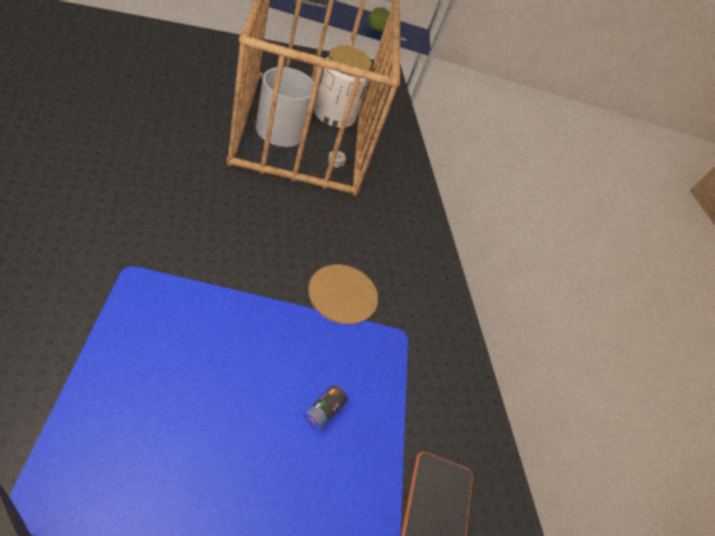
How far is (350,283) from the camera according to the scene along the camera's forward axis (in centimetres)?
74.9

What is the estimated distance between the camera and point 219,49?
1020 millimetres

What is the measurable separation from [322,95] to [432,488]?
2.180ft

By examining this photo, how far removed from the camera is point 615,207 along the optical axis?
2.627 meters

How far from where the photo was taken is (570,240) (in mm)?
2366

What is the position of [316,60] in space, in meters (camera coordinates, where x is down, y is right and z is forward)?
(-0.271, -0.053, 0.688)

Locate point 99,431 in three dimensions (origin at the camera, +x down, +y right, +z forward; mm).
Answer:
(170, -267, 545)

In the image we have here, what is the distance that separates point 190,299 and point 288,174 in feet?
0.907

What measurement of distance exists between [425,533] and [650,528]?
142.6cm

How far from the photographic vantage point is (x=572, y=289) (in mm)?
2171

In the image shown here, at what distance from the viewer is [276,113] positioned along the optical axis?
33.32 inches

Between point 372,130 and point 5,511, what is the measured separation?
66.9 centimetres

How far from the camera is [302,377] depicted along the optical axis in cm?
64.4

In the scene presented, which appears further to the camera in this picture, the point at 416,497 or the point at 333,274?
the point at 333,274

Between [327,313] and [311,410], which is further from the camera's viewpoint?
[327,313]

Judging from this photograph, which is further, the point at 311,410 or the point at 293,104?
the point at 293,104

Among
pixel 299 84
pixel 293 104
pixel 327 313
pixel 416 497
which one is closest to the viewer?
pixel 416 497

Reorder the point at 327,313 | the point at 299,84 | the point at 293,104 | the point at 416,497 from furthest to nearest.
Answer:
the point at 299,84, the point at 293,104, the point at 327,313, the point at 416,497

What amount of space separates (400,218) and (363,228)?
7.4cm

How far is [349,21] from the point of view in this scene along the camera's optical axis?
1927 millimetres

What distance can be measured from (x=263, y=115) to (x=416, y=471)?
1.951 ft

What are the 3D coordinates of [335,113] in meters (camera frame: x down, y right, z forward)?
(-0.276, -0.039, 0.938)

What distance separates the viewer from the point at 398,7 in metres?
0.845
